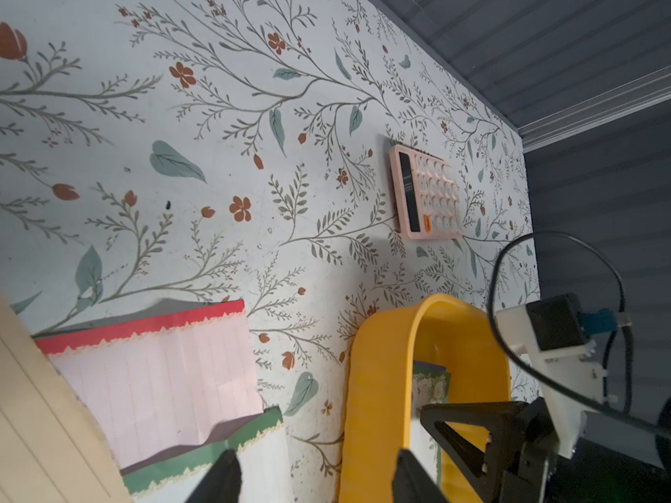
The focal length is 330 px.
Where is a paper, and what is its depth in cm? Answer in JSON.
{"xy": [162, 375], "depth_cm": 16.8}
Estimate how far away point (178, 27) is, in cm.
20.1
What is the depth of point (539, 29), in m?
0.449
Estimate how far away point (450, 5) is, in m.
0.409
